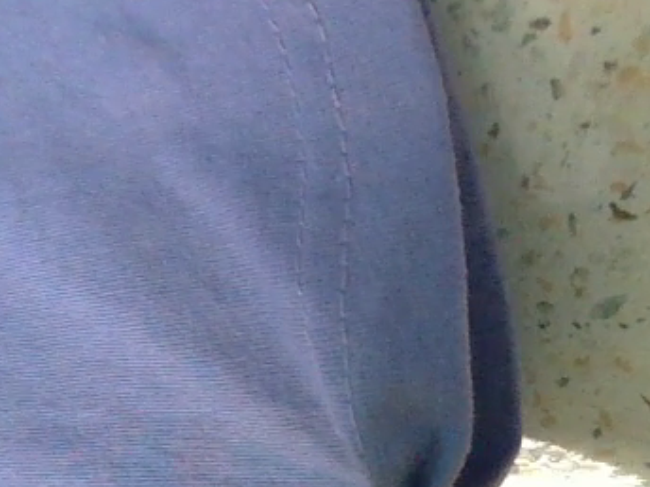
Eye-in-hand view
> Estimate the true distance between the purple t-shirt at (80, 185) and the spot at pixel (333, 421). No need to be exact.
5 cm
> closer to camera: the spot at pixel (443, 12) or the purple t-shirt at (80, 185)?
the spot at pixel (443, 12)
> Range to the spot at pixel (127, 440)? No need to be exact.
13 cm
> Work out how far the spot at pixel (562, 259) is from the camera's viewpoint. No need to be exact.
9 cm
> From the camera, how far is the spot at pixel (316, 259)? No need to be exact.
11 cm
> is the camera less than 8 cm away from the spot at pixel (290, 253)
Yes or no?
no
